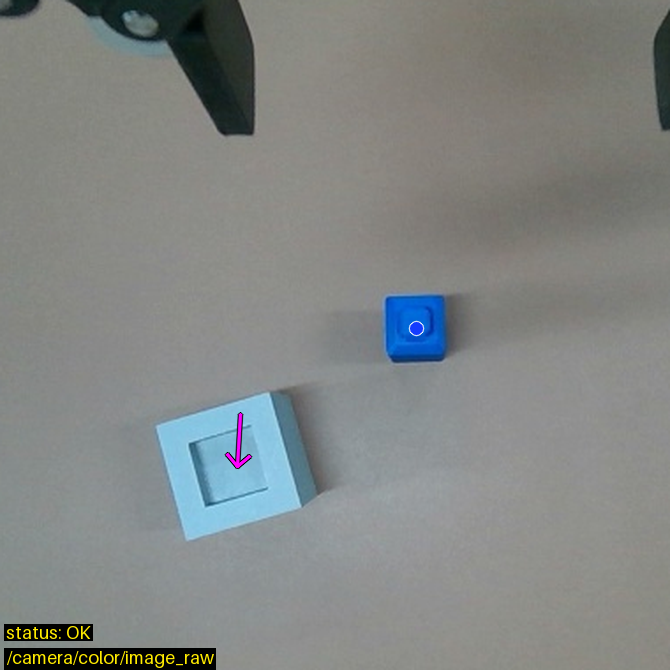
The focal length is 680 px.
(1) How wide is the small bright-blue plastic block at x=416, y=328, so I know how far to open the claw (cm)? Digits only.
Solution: 4.6
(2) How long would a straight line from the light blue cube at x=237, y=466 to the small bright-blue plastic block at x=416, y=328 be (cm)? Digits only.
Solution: 17.2
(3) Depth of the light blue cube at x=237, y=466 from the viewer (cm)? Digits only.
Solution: 51.8
